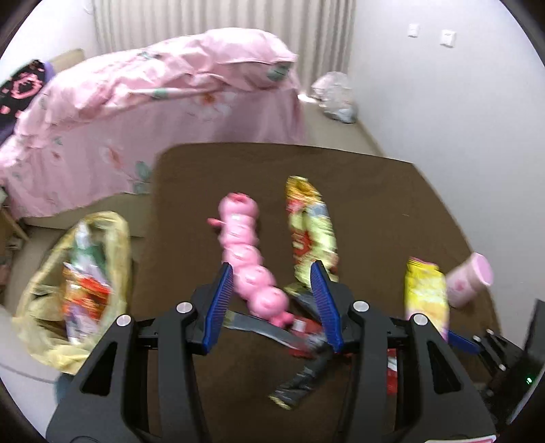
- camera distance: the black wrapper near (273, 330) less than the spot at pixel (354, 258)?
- Yes.
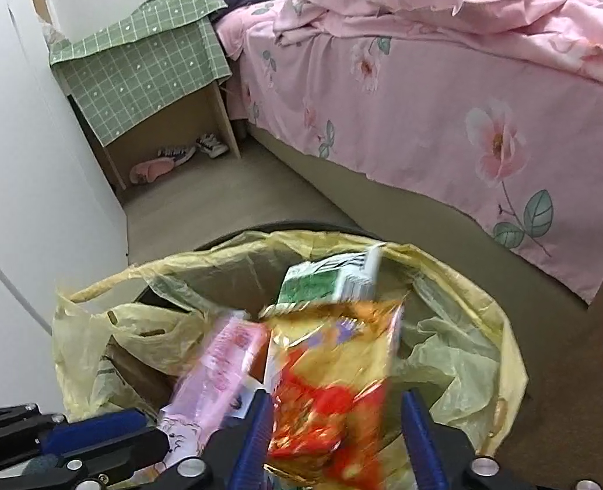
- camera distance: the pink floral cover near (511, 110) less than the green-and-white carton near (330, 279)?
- No.
